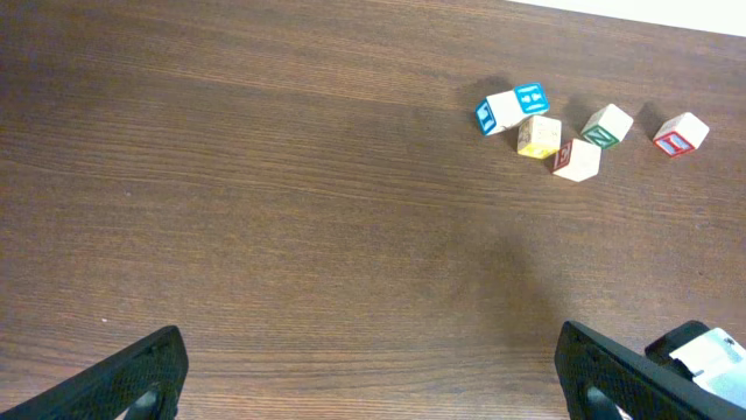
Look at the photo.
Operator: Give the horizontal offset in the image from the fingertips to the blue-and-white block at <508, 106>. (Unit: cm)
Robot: right 13.3 centimetres
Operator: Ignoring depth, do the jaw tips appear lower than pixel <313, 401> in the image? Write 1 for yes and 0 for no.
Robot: 0
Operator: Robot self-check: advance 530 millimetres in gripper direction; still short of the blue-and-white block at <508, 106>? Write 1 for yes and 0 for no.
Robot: 0
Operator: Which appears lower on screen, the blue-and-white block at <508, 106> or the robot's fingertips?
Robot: the robot's fingertips
